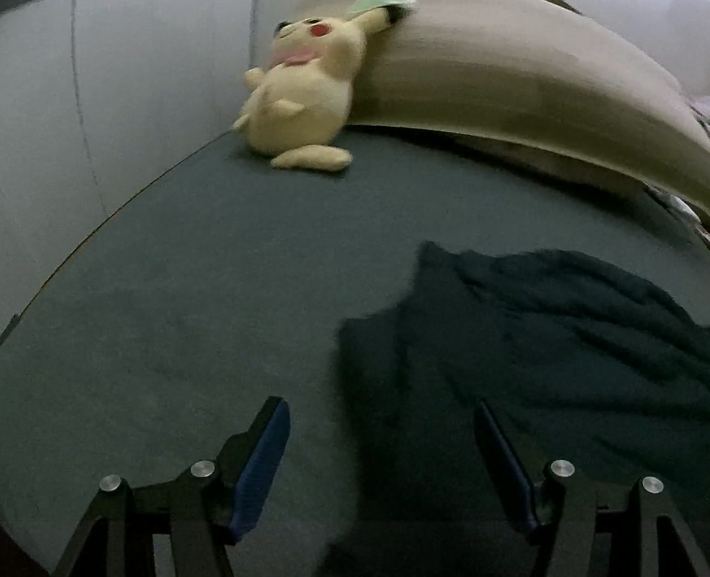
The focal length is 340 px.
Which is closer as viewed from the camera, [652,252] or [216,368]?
[216,368]

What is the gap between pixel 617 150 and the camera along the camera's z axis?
1.586ft

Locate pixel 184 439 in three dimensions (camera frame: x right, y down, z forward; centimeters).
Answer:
(-12.1, 10.2, 19.4)

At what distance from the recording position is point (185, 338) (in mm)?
253

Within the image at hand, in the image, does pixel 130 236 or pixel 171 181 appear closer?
pixel 130 236

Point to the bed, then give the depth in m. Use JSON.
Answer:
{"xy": [173, 323], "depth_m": 0.263}

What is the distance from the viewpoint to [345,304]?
11.54 inches

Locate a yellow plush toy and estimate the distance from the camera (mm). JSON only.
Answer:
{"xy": [299, 99], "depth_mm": 430}

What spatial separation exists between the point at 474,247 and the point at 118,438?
0.402 meters

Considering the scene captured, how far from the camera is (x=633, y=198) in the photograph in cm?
68.9

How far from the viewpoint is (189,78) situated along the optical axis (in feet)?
3.847

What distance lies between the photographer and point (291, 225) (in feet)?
1.215

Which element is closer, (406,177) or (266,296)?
(266,296)

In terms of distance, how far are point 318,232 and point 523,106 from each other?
0.481 metres

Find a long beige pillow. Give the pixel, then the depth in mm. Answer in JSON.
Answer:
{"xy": [518, 77], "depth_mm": 478}

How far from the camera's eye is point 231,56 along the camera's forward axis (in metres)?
1.350

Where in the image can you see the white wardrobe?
[108,77]

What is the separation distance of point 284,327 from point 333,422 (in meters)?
0.091

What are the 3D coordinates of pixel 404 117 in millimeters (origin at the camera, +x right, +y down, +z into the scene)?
(94, -344, 604)

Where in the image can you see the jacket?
[572,366]

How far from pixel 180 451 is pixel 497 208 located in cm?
49.0

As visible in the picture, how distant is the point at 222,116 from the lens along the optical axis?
151.8 centimetres
